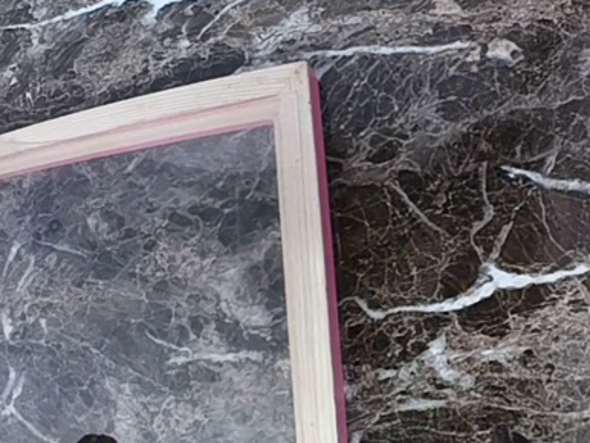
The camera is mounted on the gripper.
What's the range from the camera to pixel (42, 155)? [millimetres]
Estimated at 265 mm.
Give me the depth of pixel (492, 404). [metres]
Looks like 0.198 m.
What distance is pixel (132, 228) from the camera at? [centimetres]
Maybe 25.6 cm.
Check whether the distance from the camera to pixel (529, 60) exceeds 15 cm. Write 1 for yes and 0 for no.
1
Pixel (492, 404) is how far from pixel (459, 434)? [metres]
I get 0.019 m.
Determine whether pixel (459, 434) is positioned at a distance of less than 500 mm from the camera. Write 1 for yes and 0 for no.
1
